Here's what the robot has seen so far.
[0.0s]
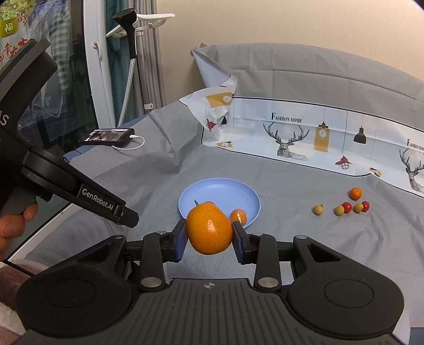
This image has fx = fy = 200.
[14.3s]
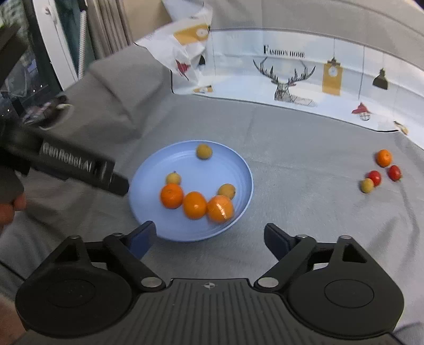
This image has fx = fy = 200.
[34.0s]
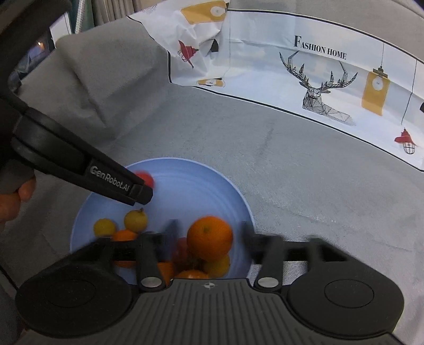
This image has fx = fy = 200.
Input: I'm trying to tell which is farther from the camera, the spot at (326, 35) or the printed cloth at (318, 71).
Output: The printed cloth at (318, 71)
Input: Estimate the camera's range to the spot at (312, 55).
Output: Approx. 35.0 cm
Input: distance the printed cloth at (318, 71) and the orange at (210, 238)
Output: Approx. 45.0 cm
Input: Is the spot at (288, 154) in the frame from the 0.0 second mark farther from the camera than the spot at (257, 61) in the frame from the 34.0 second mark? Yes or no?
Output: Yes
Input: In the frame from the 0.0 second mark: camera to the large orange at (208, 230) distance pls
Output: Approx. 12.0 cm
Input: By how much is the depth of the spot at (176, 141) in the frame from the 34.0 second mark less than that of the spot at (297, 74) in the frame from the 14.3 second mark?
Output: 20.1 cm
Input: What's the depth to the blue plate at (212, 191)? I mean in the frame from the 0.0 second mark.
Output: Approx. 53.0 cm
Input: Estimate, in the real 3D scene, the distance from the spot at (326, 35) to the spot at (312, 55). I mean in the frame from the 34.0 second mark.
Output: Approx. 6.6 cm
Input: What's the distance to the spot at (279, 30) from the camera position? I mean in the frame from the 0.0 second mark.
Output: Approx. 68.6 cm
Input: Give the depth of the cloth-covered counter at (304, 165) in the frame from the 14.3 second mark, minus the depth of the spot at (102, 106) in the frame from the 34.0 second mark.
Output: 8.2 cm
